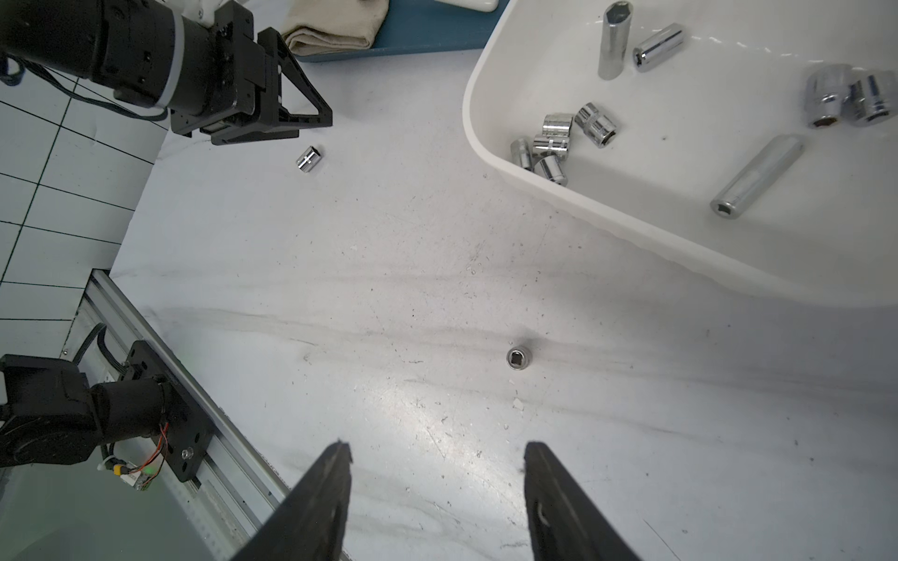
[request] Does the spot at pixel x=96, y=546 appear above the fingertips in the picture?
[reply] No
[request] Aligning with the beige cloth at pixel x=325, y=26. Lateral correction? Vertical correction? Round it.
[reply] Left: 13 cm; up: 17 cm
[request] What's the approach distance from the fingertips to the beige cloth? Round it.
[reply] Roughly 36 cm
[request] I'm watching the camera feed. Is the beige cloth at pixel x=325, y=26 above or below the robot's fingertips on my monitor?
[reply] Above
